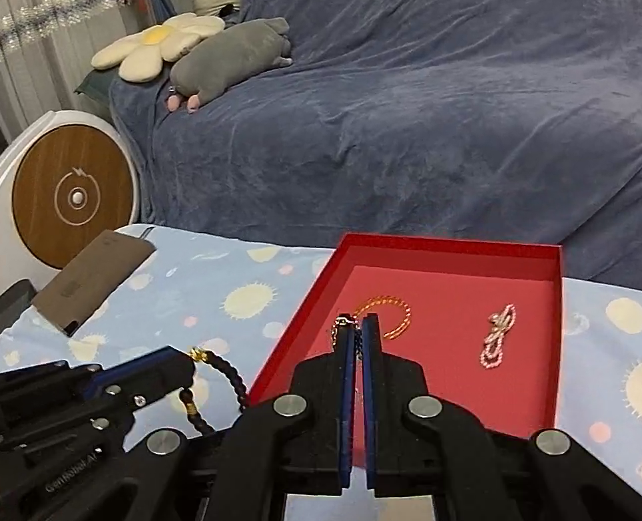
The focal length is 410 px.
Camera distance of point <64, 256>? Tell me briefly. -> I'd estimate 109.4 centimetres.
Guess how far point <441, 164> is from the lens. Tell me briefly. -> The camera is 80.9 centimetres from point <441, 164>.
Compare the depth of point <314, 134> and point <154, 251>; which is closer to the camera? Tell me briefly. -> That would be point <154, 251>.
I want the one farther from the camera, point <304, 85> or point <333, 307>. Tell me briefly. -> Point <304, 85> is farther.
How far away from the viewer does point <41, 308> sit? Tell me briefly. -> Roughly 55.8 centimetres from the viewpoint.
